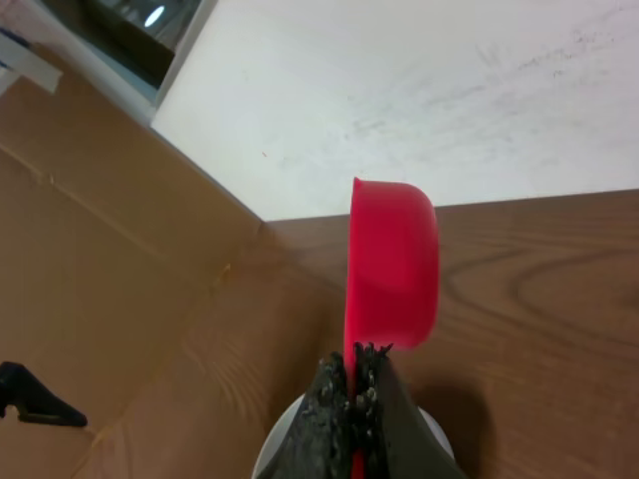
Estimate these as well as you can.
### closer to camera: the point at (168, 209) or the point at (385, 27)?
The point at (385, 27)

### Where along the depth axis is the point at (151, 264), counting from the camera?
Roughly 101.4 centimeters

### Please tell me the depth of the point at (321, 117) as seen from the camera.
Roughly 55.9 centimeters

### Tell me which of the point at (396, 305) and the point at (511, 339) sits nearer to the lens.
The point at (396, 305)

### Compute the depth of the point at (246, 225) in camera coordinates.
Roughly 111.5 centimeters

